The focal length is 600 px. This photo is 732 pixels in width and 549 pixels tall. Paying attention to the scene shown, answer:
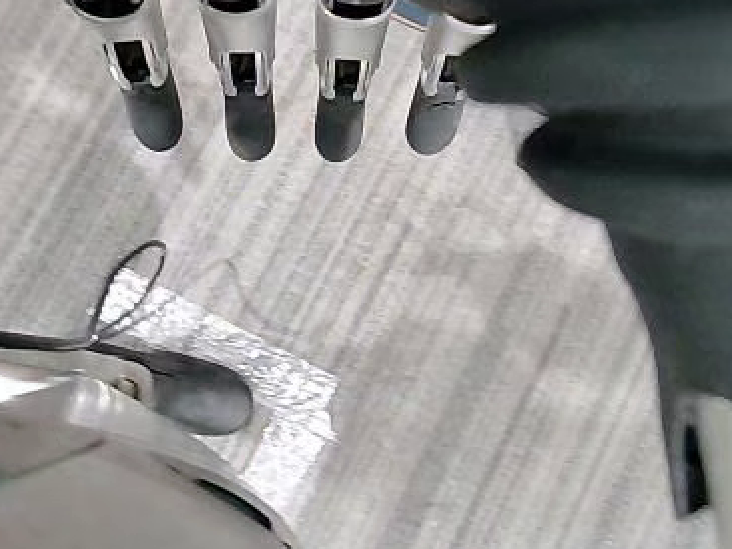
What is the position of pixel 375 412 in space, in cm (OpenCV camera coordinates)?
(0.9, 13.5, 60.1)

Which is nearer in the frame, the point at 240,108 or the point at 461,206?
the point at 240,108

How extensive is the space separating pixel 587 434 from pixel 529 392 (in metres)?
0.073

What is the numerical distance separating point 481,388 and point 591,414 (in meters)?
0.116

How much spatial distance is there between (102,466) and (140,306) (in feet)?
1.464

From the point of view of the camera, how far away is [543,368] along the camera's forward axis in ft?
2.074

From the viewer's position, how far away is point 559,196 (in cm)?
5.8

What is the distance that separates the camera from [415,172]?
611mm

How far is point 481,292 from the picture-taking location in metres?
0.622

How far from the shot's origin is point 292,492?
1.923ft

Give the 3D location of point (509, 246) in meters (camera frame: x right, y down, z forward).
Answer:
(0.145, -0.029, 0.627)

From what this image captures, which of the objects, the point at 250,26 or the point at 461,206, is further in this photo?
the point at 461,206

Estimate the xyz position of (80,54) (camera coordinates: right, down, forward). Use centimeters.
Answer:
(-27.9, -21.5, 55.9)

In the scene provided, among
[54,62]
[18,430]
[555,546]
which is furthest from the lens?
[555,546]

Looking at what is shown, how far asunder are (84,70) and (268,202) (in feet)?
0.724

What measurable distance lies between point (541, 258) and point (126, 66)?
55.1 centimetres

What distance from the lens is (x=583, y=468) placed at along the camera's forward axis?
63.9cm

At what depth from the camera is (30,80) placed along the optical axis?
0.549 meters

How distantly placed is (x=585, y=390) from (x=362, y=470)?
24.0cm

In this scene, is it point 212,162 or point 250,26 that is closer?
point 250,26

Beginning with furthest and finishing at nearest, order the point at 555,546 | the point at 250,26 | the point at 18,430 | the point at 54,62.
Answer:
1. the point at 555,546
2. the point at 54,62
3. the point at 18,430
4. the point at 250,26

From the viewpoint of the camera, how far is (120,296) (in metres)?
0.563

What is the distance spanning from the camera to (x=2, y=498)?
0.299 feet
